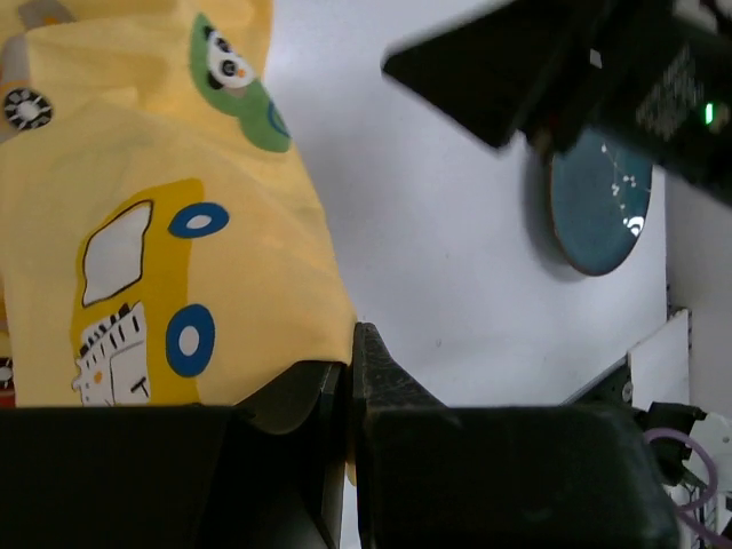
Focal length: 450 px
<question>What distance is the spot at (446, 252) from the camera at, in centimeters?</question>
<answer>42.3 cm</answer>
<question>depth from camera for the spot at (446, 97)
In centimeters, please.</question>
<answer>20.9 cm</answer>
<question>I want to know how far the spot at (444, 261) is from the camera. In centimeters, please.</question>
<answer>42.3 cm</answer>
